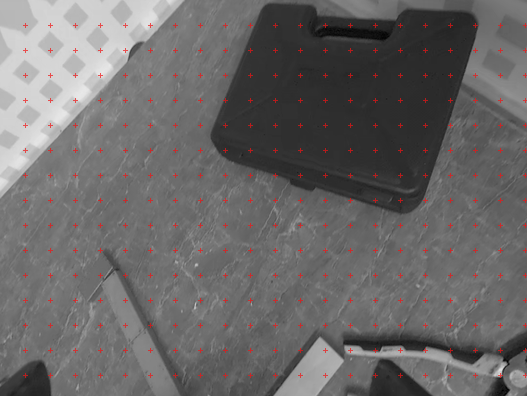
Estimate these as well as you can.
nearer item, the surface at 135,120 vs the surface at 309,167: the surface at 309,167
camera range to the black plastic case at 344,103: 36.4 centimeters
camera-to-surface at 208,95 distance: 49.7 centimeters
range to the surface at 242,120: 39.3 centimeters
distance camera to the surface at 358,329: 35.8 centimeters
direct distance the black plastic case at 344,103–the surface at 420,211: 13.2 centimeters
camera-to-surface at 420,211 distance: 37.6 centimeters
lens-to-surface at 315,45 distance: 39.3 centimeters
